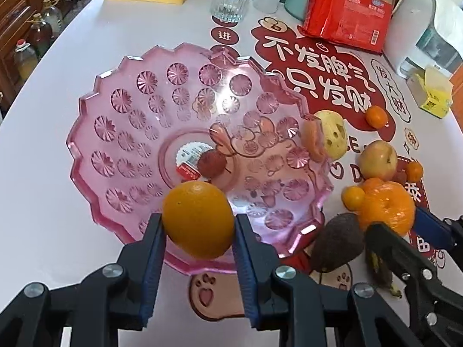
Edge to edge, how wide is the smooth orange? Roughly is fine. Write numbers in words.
Three centimetres.
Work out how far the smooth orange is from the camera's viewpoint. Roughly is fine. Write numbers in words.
Ten centimetres.
